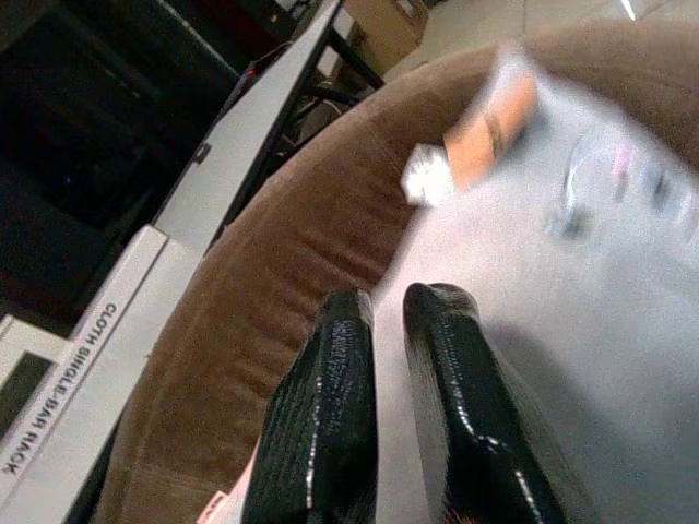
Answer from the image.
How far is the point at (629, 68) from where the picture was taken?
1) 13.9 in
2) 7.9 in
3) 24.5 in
1
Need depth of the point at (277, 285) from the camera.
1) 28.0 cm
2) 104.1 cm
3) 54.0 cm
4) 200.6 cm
3
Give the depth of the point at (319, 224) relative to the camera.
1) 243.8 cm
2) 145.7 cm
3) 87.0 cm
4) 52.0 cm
4
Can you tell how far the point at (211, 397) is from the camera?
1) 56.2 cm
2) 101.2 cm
1
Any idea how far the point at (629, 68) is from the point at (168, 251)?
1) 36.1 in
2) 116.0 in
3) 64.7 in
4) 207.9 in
1
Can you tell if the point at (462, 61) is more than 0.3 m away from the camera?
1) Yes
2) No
1
